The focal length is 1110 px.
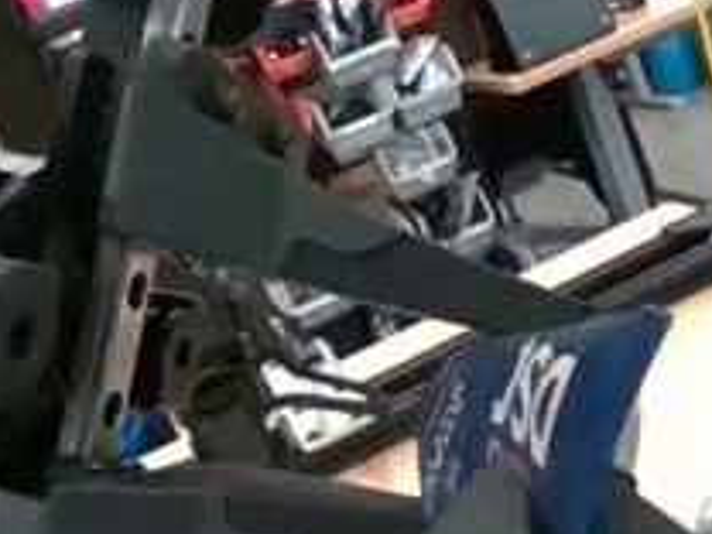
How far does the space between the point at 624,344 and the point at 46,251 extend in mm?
106

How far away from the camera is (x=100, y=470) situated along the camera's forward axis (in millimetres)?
179

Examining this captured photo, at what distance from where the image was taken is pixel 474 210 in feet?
7.89

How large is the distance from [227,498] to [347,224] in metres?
0.04

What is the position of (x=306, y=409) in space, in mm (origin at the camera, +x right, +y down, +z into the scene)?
(-30, 89, 693)

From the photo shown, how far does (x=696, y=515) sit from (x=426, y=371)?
0.27 meters

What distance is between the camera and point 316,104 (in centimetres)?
230.2

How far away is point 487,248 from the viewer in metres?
2.42

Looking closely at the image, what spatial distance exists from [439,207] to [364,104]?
277 mm

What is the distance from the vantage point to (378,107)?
2.28m

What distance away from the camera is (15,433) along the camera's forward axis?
16.9 centimetres

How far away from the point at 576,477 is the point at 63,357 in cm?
10.7

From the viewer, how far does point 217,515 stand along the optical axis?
6.44 inches

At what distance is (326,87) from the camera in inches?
89.50

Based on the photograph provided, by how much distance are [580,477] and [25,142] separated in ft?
1.52

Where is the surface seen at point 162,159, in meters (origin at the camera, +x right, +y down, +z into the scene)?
(-0.027, -0.015, 0.159)

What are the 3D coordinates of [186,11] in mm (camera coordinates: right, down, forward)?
(-27, -41, 185)

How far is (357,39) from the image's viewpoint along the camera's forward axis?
2.27m
